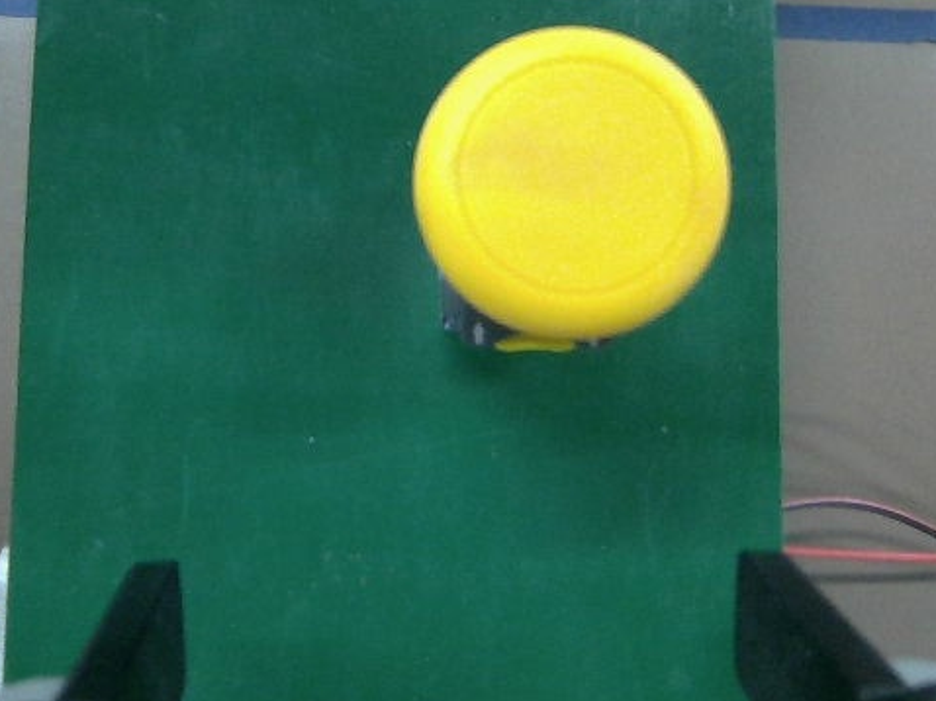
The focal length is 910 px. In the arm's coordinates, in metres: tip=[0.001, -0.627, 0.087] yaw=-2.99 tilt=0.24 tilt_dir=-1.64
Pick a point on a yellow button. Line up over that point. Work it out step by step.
Yellow button: pixel (570, 179)
Going straight down, the gripper lands at: (444, 558)
Offset right in the picture: about 0.014 m
Offset up in the picture: about 0.063 m
Picture right, in the arm's axes = (cos(yaw), sin(yaw)) = (cos(-2.99), sin(-2.99)) = (-0.989, -0.151)
Picture up, in the arm's axes = (-sin(yaw), cos(yaw)) = (0.151, -0.989)
Move = offset right * picture right + offset up * picture up = 0.014 * (-0.989, -0.151) + 0.063 * (0.151, -0.989) = (-0.004, -0.064) m
Target = tip + move = (0.001, -0.627) + (-0.004, -0.064) = (-0.003, -0.691) m
Length of the move = sqrt((-0.004)^2 + (-0.064)^2) = 0.064 m
Lined up to begin with (within 0.02 m)? 0.064 >= 0.02, so no
